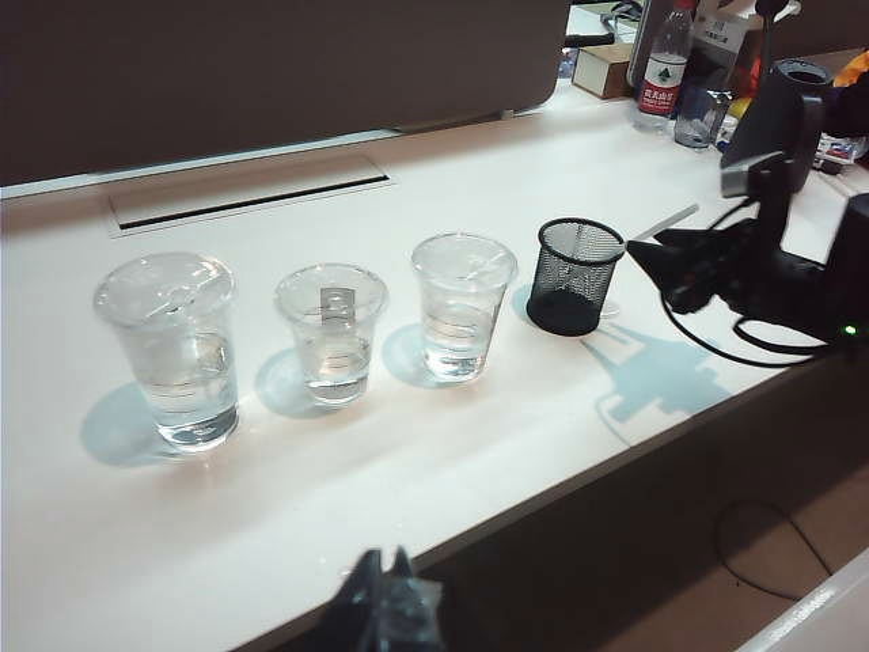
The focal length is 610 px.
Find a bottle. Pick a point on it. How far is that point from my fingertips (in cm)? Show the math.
Where the fingertips would meet: pixel (385, 574), depth ≈ 9.5 cm
Bottle: pixel (671, 48), depth ≈ 107.7 cm
Forward = object depth − fingertip depth = 107.7 − 9.5 = 98.2 cm
Right of the fingertips ≈ 40.1 cm
Down from the fingertips ≈ -52.4 cm
Distance = √(forward² + right² + down²) = √(98.2² + 40.1² + (-52.4)²) = 118.3 cm
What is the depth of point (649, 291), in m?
0.760
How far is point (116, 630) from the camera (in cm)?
40.7
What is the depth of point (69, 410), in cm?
54.6
